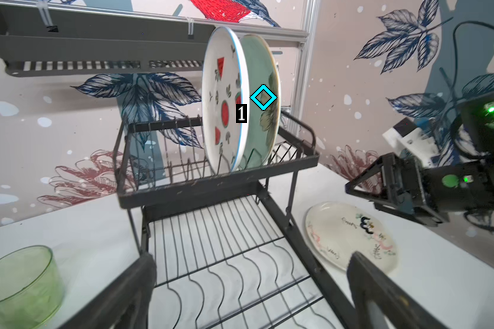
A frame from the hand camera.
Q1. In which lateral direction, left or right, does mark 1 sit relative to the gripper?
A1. right

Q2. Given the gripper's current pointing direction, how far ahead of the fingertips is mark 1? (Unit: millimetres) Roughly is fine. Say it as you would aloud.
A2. two hundred thirteen millimetres

